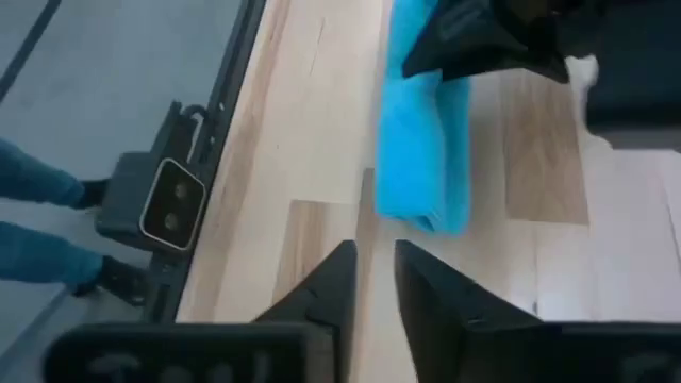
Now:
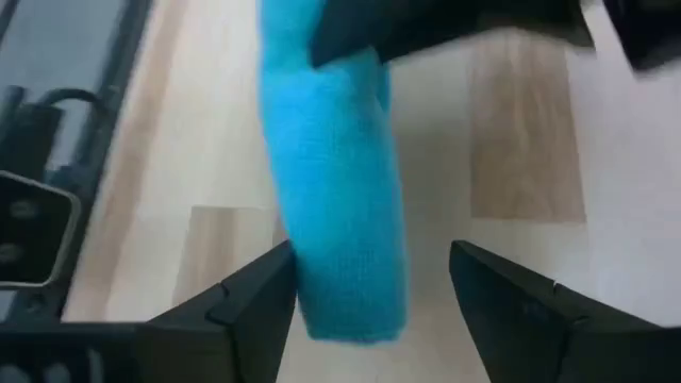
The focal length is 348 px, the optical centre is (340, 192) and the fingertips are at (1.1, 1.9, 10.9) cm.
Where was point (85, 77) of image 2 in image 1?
[200, 95]
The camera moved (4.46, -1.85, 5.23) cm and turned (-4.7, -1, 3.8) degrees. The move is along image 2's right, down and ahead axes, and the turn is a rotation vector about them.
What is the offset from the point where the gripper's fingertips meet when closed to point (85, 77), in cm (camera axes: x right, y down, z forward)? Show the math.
In image 1: (200, 95)
Lens distortion: small
Corrected for the turn = (200, 95) rotated by (4.7, 1, -3.8) degrees = (196, 74)
Shift in x = 196 - 85 = 111 px
Pixels from centre = 196 - 340 = -144 px
Depth = (focal length · move right - pixels from centre · move ahead) / shift = (348 · 4.46 - (-144) · 5.23) / 111 = (1552.08 - (-753.12)) / 111 = 2305.2 / 111 = 20.8 cm
Right of the camera ≈ -15.5 cm
Down from the camera ≈ -7.0 cm
From the fingertips = (right, down, depth) - fingertips = (-15.5, -7.0, 20.8) - (1.1, 1.9, 10.9) = (-16.6, -8.9, 9.9) cm
Between the fingers? no
